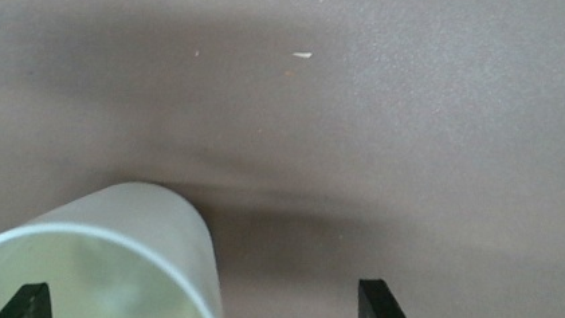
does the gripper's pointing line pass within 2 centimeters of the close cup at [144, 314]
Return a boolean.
False
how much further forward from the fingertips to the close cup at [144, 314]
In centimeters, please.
3.2
